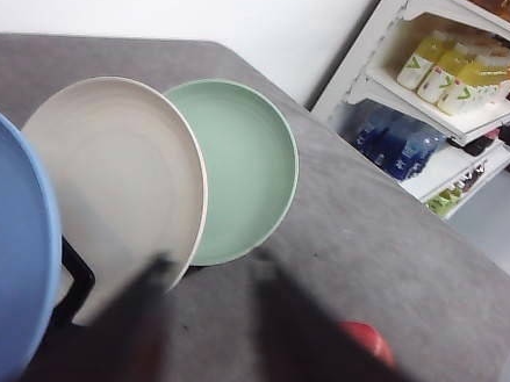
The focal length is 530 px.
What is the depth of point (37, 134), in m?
0.478
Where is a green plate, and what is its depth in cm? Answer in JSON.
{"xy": [245, 137], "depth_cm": 57.9}
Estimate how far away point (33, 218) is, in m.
0.316
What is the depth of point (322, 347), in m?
0.083
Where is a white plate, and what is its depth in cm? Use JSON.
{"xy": [119, 151], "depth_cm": 46.2}
